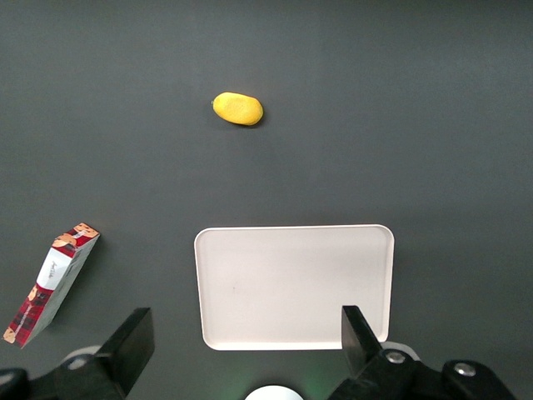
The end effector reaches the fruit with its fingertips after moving 1 in left, 6 in up and 16 in forward.
